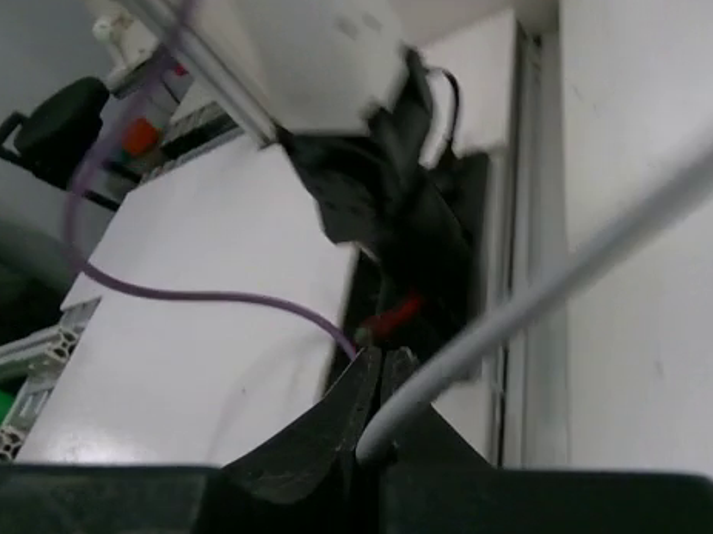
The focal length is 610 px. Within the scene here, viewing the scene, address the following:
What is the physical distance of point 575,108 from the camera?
435 millimetres

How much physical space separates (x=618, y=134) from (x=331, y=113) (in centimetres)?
21.2

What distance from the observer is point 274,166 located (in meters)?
0.67

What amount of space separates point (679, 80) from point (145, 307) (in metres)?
0.53

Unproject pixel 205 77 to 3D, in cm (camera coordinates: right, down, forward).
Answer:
(-15.9, -20.1, 66.2)

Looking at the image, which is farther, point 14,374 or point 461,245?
point 14,374

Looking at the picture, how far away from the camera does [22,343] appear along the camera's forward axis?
728 millimetres

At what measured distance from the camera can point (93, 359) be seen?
2.118ft

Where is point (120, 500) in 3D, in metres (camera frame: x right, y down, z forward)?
(-0.013, 0.013, 0.033)

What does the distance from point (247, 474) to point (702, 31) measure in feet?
1.50

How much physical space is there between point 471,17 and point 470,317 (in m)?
0.35

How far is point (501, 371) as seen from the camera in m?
0.33

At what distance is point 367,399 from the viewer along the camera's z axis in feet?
0.35

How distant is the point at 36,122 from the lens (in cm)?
164.8

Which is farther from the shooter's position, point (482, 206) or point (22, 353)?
point (22, 353)

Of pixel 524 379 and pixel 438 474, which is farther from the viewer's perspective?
pixel 524 379

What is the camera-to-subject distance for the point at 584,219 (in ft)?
1.20
